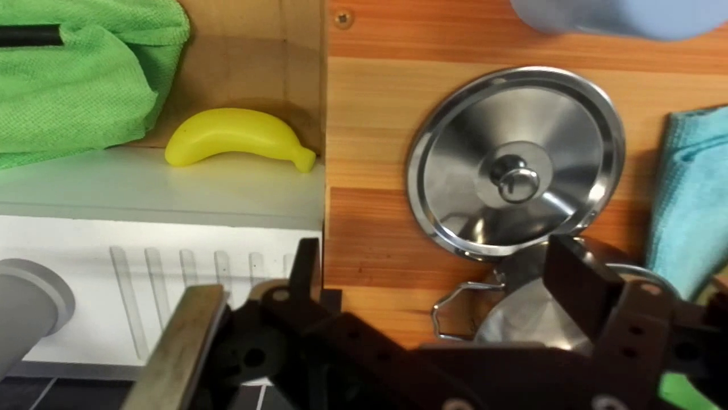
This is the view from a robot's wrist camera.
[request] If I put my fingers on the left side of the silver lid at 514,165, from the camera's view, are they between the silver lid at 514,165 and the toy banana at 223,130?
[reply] yes
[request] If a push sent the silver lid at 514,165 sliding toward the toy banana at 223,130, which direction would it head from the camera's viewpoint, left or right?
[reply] left
